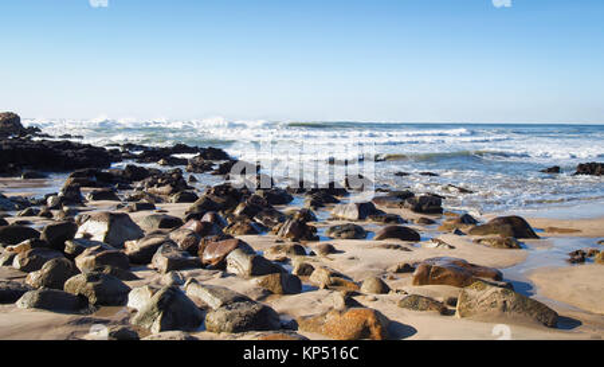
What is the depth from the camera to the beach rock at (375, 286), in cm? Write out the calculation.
Edges: (359, 288), (390, 288)
Physical size across the line of sight ≈ 28.5 cm
Apparent size = 390 - 359 = 31 px
Focal length ≈ 460 px
Distance from the camera = focal length × physical size / apparent size = 460 × 28.5 / 31 = 422.9 cm
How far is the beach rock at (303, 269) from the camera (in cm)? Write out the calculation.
Edges: (292, 269), (314, 269)
Physical size across the line of sight ≈ 23.2 cm
Apparent size = 314 - 292 = 22 px
Distance from the camera = focal length × physical size / apparent size = 460 × 23.2 / 22 = 485.1 cm
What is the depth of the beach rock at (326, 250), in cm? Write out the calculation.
Edges: (315, 253), (336, 248)
Physical size across the line of sight ≈ 26.6 cm
Apparent size = √((336 - 315)² + (253 - 248)²) = 22 px
Distance from the camera = focal length × physical size / apparent size = 460 × 26.6 / 22 = 556.2 cm
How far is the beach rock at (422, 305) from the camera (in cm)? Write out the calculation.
Edges: (397, 302), (448, 309)
Physical size across the line of sight ≈ 41.0 cm
Apparent size = √((448 - 397)² + (309 - 302)²) = 51 px
Distance from the camera = focal length × physical size / apparent size = 460 × 41.0 / 51 = 369.8 cm
